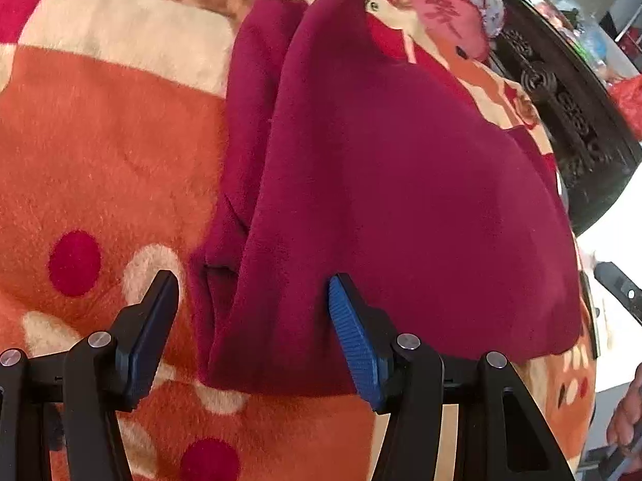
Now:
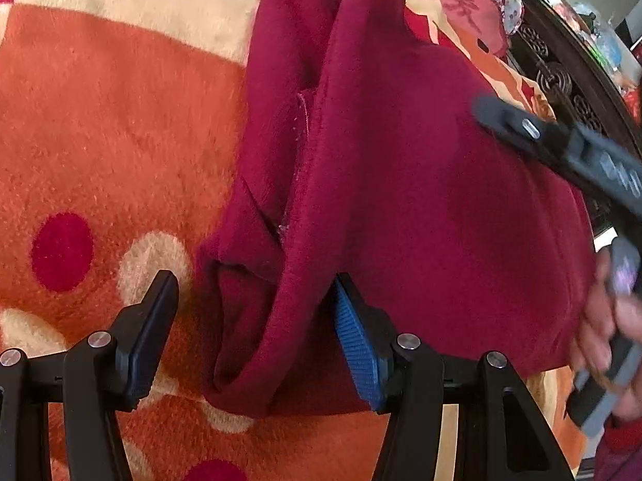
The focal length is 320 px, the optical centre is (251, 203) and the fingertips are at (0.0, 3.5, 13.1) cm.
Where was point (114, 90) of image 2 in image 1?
[112, 125]
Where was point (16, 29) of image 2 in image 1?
[21, 69]
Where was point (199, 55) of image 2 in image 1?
[184, 90]
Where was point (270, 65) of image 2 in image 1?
[245, 97]
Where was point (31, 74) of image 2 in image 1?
[39, 112]
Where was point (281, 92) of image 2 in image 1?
[254, 120]
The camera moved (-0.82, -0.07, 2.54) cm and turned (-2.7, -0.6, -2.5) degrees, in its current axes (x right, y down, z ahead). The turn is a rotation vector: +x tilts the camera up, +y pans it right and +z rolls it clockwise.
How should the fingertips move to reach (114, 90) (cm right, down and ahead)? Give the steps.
Same point in image 1: (112, 125)
Lens distortion: too large to triangulate
Depth by eye ≈ 13.7 cm
Right of the camera ≈ -6.6 cm
Down from the camera ≈ -5.4 cm
From the fingertips = (right, down, depth) − fingertips = (-6.6, -5.4, 13.7) − (0.0, 3.5, 13.1) = (-6.6, -8.9, 0.6) cm
Would the fingertips close on that exact spot? no
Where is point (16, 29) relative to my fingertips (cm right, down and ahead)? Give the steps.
Same point in image 1: (21, 69)
Lens distortion: too large to triangulate
Depth by eye ≈ 12.3 cm
Right of the camera ≈ -13.3 cm
Down from the camera ≈ -9.8 cm
From the fingertips = (right, down, depth) − fingertips = (-13.3, -9.8, 12.3) − (0.0, 3.5, 13.1) = (-13.3, -13.3, -0.8) cm
Would the fingertips close on that exact spot? no
